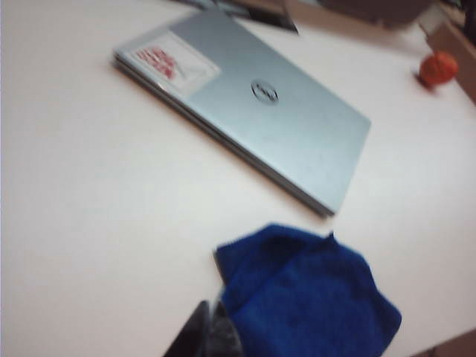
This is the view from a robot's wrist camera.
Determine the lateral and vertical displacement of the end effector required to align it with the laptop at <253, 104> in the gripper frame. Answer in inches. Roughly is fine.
1 inch to the right, 2 inches down.
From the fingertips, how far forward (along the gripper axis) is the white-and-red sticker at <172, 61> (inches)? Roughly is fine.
15 inches.
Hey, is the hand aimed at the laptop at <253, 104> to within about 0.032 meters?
Nope.
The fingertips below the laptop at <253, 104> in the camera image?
Yep.
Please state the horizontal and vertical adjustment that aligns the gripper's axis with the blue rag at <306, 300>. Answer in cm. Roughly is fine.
7 centimeters to the right, 17 centimeters down.
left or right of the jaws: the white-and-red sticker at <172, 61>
Left.
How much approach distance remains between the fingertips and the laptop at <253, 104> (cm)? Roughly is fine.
37 centimeters.
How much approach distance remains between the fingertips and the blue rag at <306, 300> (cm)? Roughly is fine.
16 centimeters.
